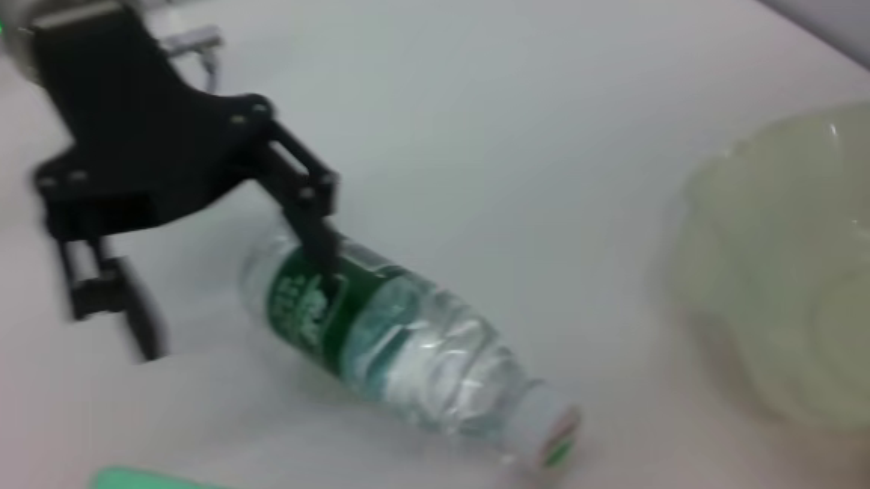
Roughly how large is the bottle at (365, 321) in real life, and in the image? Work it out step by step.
Real size ≈ 17.7 cm
Edge pixels: (249, 257), (575, 439)
Apparent size = √((575 - 249)² + (439 - 257)²) = 373 px
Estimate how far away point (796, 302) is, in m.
0.436
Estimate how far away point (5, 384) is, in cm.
47.5
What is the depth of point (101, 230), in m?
0.347
